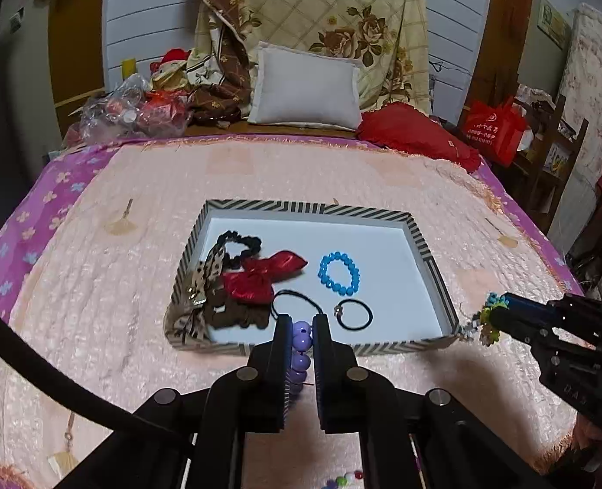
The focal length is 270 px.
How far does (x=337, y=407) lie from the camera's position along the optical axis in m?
0.07

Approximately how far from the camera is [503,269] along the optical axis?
1.316 ft

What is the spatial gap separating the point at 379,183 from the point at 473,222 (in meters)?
0.23

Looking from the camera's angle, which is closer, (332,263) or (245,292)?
(245,292)

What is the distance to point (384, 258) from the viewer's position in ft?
1.25

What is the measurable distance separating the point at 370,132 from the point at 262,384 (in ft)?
2.81

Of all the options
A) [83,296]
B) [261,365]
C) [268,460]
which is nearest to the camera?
[261,365]

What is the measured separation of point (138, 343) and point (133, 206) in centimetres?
27.8

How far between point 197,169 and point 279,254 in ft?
1.04

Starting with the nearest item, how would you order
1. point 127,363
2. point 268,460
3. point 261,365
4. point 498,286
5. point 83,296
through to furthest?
point 261,365 → point 268,460 → point 127,363 → point 83,296 → point 498,286

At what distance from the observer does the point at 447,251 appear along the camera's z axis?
1.360 feet

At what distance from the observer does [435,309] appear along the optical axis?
1.051 feet

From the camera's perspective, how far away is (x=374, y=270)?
1.186ft

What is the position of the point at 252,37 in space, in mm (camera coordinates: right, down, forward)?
(-185, -782, 768)

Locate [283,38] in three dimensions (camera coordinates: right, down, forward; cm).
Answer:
(-6.9, -80.5, 80.8)

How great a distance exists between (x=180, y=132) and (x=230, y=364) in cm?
69.5

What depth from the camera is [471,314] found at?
32.1 cm

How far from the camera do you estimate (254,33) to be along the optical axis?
759mm

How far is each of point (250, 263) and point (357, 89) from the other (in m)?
0.92

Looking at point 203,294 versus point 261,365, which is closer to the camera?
point 261,365

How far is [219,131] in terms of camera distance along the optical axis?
0.79 meters

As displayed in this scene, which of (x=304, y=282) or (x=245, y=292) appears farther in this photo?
(x=304, y=282)

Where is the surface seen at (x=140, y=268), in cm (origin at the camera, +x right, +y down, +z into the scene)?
(-22.4, 3.1, 32.4)
